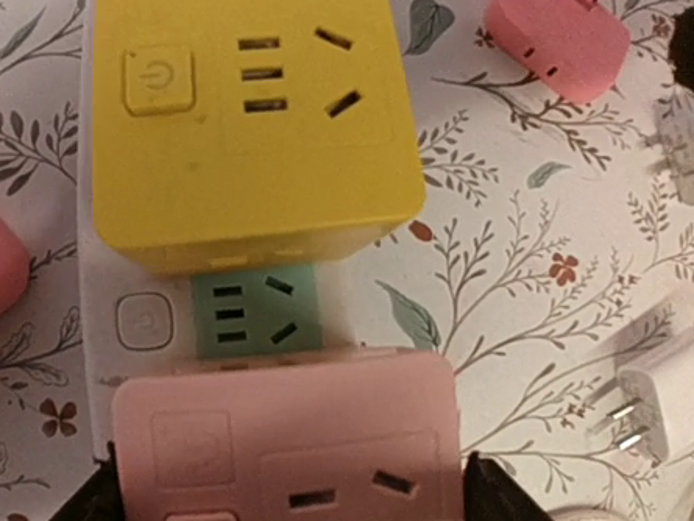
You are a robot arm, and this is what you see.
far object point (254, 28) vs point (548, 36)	point (548, 36)
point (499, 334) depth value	19.0 centimeters
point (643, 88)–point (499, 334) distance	14.9 centimeters
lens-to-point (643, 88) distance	22.8 centimeters
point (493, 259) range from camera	19.4 centimeters
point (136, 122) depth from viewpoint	8.4 centimeters
